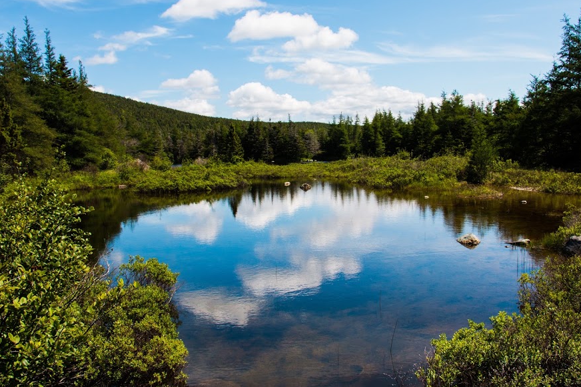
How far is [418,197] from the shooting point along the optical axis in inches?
1555

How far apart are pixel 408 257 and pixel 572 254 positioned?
23.8 ft

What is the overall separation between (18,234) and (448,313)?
13053mm

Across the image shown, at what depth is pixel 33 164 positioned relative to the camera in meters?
43.1

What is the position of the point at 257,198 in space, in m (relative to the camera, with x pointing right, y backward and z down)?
(-3.50, -42.50, 0.56)

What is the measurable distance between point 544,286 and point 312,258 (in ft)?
35.8

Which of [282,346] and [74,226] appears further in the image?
[74,226]

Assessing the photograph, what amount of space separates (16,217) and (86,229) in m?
21.6

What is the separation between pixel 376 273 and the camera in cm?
1836

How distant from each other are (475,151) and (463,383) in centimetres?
4106

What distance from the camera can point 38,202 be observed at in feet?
30.5

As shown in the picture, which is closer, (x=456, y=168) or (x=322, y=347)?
(x=322, y=347)

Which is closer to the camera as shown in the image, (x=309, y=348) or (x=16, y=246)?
(x=16, y=246)

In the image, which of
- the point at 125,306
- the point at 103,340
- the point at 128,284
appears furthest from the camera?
the point at 128,284

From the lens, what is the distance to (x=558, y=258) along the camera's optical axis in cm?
1703

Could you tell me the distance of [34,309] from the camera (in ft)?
17.6

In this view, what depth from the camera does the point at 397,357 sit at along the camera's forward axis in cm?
1157

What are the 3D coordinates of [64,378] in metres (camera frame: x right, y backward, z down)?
(-4.71, -8.56, 3.86)

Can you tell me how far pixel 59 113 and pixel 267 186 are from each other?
29.5m

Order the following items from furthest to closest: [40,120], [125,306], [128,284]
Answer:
[40,120]
[128,284]
[125,306]

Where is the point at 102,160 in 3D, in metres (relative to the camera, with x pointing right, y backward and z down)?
(-27.91, -59.87, -4.90)

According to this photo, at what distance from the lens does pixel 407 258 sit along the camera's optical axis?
2034 centimetres

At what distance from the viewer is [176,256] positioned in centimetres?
2168
